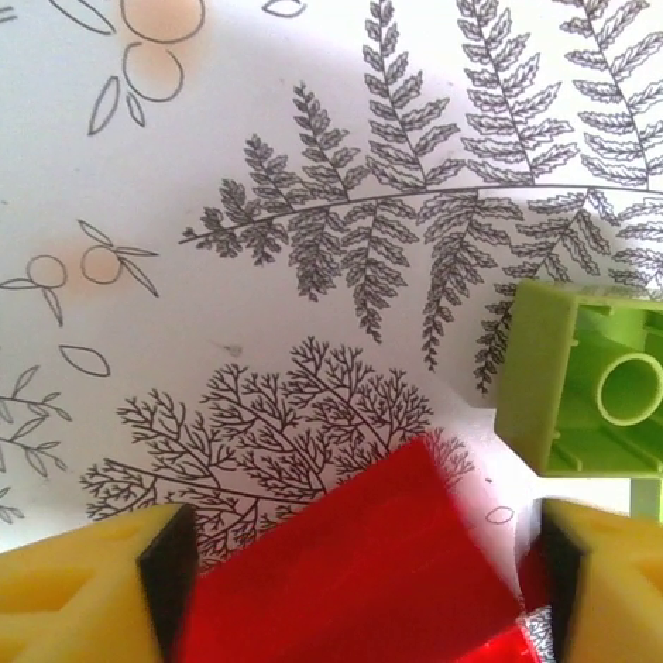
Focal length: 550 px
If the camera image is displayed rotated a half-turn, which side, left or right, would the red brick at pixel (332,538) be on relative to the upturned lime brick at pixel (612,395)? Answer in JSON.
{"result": "right"}
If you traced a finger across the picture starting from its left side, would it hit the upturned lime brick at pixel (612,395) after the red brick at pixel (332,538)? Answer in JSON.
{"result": "yes"}
